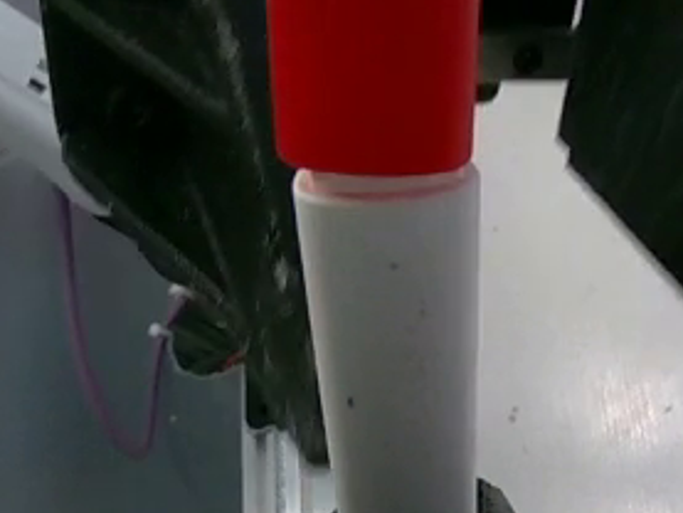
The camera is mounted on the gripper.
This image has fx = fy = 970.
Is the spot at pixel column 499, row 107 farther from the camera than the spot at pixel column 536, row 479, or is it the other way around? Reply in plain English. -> The spot at pixel column 499, row 107 is further away.
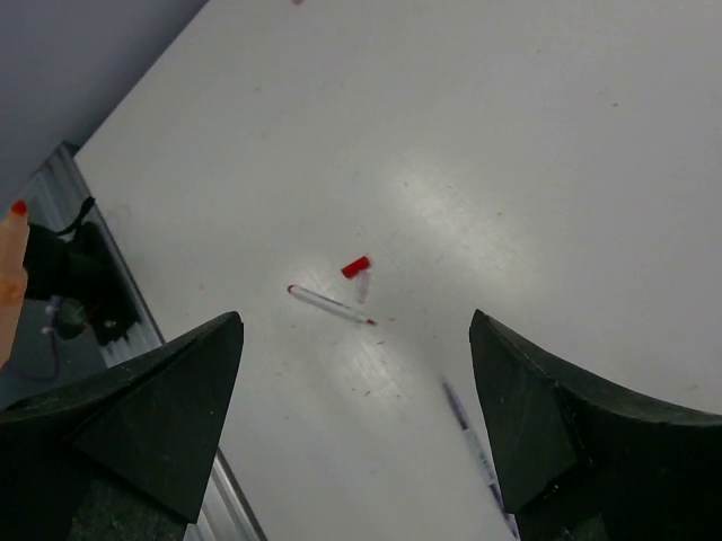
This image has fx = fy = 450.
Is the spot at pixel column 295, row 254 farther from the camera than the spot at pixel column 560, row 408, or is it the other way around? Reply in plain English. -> The spot at pixel column 295, row 254 is further away.
